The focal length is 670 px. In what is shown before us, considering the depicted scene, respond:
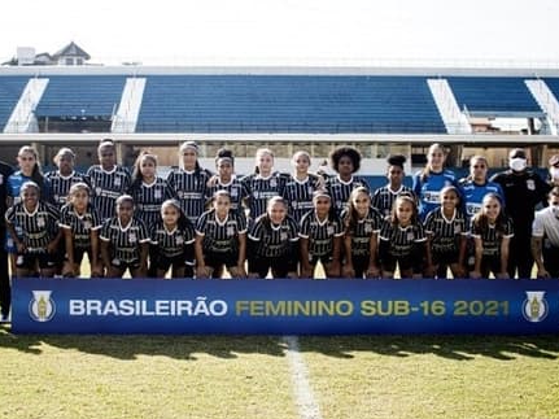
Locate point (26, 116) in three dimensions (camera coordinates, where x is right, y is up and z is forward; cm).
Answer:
(-1473, 544, 3859)

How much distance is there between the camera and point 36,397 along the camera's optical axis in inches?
198

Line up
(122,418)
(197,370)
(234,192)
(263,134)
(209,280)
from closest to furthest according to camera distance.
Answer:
(122,418) → (197,370) → (209,280) → (234,192) → (263,134)

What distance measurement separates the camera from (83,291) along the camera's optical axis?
22.8 feet

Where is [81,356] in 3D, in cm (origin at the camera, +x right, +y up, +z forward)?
(-185, -137, 622)

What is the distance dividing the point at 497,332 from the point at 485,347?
22.1 inches

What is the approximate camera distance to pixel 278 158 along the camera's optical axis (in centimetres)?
4043

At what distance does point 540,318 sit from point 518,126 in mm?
37397

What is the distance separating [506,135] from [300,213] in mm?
32046

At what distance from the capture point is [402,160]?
8.46 m

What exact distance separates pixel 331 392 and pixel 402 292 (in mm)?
2115

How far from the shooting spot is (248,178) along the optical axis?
8784mm

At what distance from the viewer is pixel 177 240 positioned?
779 centimetres

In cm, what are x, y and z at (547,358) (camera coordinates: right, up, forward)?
(249, -138, 641)

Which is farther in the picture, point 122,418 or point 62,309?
point 62,309

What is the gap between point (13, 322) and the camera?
702 centimetres

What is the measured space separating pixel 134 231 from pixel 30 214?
3.97 feet

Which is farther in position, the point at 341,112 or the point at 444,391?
the point at 341,112

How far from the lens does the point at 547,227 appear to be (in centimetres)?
802

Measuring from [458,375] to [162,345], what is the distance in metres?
2.79

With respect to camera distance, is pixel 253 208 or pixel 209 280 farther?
pixel 253 208

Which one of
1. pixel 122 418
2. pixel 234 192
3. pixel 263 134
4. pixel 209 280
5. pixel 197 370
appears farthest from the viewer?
pixel 263 134

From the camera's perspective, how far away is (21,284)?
22.8 ft
